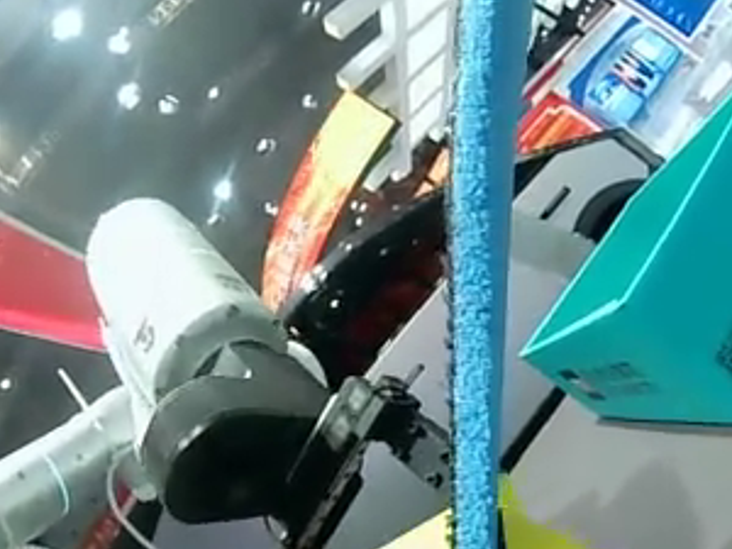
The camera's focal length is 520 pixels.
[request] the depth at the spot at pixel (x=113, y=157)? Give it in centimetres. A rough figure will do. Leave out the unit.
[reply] 530
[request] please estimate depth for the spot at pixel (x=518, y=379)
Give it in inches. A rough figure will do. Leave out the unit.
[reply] 98
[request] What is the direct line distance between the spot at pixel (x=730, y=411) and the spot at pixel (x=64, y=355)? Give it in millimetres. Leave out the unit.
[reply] 6815
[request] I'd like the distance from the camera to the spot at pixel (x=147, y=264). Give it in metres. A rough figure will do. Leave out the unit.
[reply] 0.32
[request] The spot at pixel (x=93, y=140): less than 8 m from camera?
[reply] yes
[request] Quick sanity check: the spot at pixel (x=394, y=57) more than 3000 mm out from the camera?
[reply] yes
